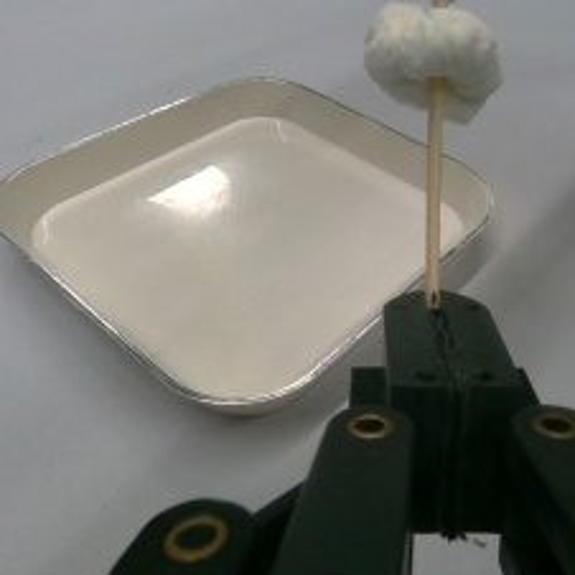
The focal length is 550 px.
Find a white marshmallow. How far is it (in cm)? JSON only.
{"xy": [431, 44], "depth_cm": 11.7}
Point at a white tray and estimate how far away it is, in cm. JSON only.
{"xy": [217, 222], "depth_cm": 22.3}
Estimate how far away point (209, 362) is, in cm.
17.7
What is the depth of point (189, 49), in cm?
33.1
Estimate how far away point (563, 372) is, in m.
0.187
